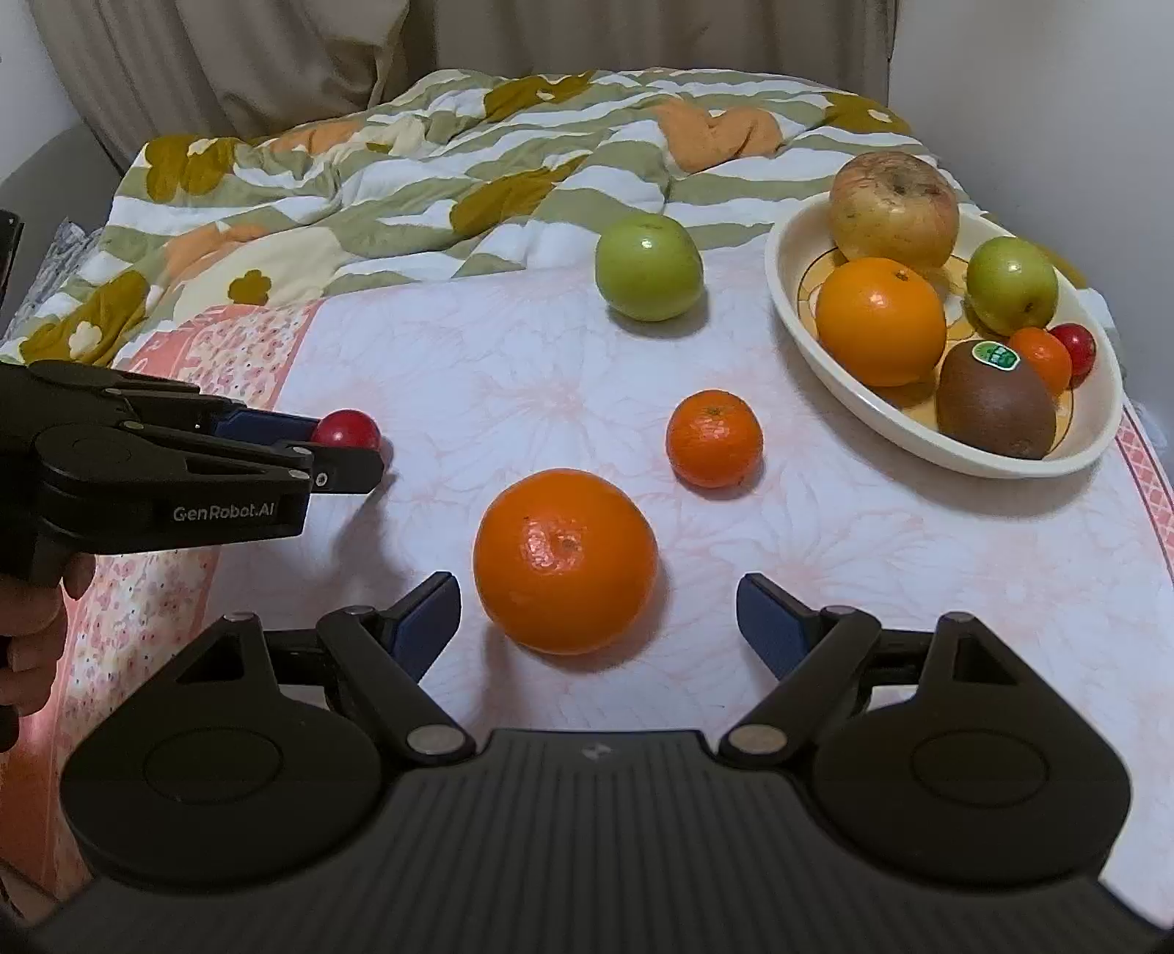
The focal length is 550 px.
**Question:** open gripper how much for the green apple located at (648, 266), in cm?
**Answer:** 5.0 cm

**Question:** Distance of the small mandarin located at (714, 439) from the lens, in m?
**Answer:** 0.190 m

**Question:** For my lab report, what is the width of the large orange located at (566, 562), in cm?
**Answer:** 5.8 cm

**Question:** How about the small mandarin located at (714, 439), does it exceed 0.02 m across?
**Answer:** yes

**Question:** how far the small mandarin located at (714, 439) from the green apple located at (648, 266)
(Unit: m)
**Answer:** 0.090 m

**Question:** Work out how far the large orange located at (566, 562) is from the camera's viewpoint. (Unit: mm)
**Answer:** 152 mm

